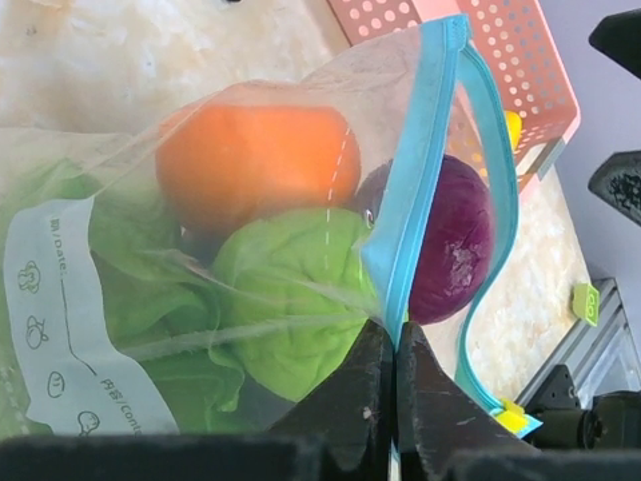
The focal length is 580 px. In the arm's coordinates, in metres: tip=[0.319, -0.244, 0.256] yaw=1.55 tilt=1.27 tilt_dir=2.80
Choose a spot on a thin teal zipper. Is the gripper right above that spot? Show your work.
Thin teal zipper: at (418, 169)
Where the gripper would land: (77, 375)
Offset right in the image: about -0.010 m, after correcting for the viewing angle (in raw pixels, the point is right of the landing spot)
Offset up in the image: about 0.038 m
Image right, in the arm's axes = (cos(yaw), sin(yaw)) = (cos(1.55), sin(1.55)) = (0.021, 1.000)
Image up, in the arm's axes = (-sin(yaw), cos(yaw)) = (-1.000, 0.021)
Move = offset right * image right + offset up * image up = -0.010 * (0.021, 1.000) + 0.038 * (-1.000, 0.021) = (-0.038, -0.009) m
Goal = tip + move = (0.319, -0.244) + (-0.038, -0.009) = (0.281, -0.253) m
Length of the move = sqrt((-0.038)^2 + (-0.009)^2) = 0.039 m
Lined up (within 0.02 m)? 0.039 >= 0.02, so no
